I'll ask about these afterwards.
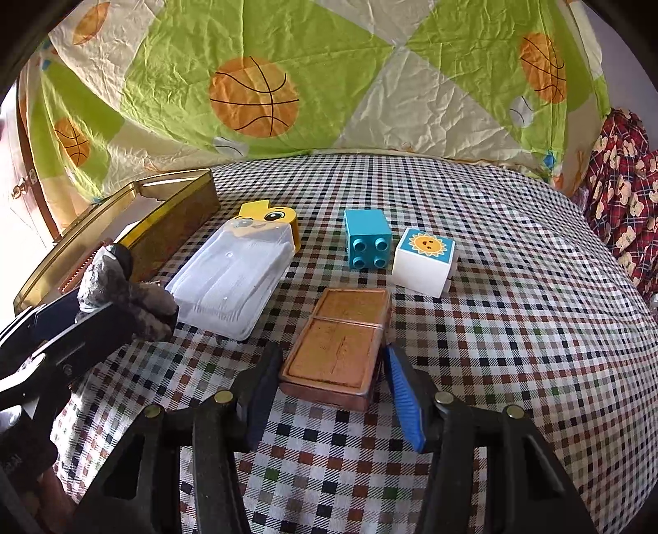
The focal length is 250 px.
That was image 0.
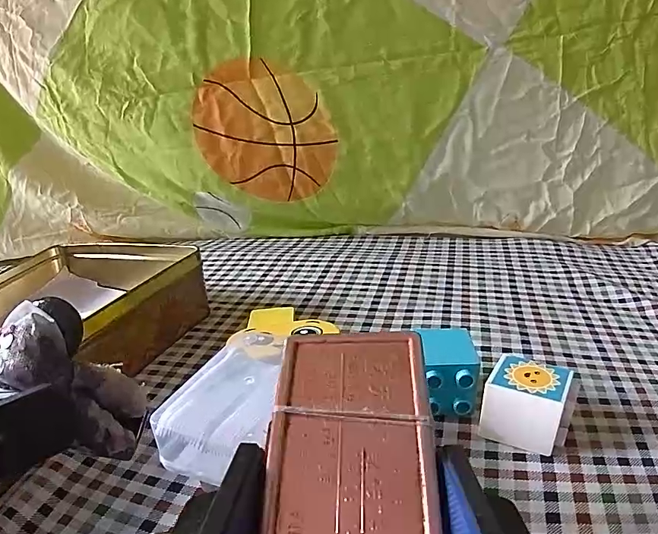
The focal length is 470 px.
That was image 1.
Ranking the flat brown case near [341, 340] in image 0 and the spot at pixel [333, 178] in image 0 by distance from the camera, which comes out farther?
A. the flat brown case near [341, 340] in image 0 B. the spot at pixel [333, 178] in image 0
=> B
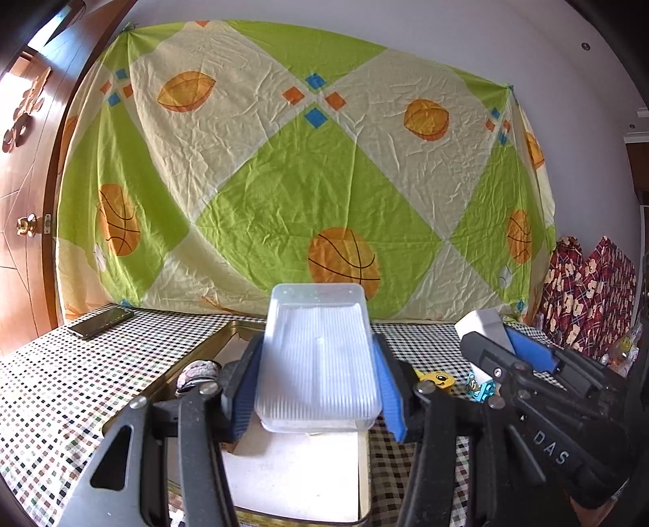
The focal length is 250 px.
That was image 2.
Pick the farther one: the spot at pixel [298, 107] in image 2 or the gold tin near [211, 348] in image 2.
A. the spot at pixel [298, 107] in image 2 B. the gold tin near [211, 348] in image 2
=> A
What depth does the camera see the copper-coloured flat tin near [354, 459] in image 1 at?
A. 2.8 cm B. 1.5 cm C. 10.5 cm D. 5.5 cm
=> C
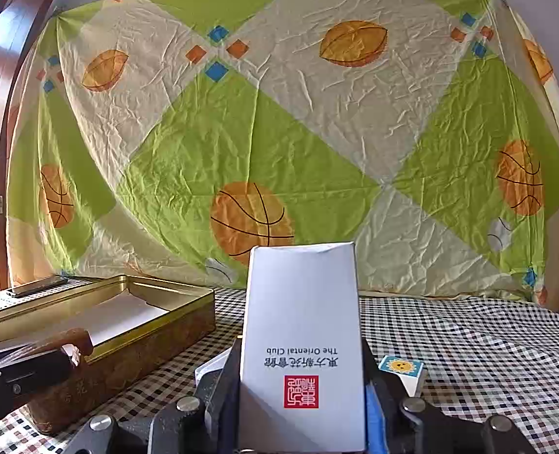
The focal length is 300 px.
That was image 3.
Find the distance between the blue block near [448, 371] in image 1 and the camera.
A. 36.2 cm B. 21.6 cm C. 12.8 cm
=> B
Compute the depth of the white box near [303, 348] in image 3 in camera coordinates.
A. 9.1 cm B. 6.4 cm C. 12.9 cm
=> A
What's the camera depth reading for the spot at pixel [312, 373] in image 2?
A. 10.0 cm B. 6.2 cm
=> A
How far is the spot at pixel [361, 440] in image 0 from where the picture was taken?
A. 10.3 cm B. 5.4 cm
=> A
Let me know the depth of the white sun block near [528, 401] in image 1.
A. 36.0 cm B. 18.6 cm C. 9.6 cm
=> B
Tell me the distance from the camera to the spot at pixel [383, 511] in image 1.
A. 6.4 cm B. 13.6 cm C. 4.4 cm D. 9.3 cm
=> D
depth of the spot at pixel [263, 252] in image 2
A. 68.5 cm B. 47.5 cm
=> B
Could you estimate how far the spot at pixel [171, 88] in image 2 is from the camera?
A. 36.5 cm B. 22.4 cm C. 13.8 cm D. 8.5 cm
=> A
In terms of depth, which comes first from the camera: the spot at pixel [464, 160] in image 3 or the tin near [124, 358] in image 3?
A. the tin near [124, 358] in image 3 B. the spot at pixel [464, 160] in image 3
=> A
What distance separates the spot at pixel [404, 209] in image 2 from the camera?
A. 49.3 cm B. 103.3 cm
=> A
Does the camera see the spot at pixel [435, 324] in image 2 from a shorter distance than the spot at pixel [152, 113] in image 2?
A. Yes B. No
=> B
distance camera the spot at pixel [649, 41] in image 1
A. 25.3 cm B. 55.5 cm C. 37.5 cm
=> C
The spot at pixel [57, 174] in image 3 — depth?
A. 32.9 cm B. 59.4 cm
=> B
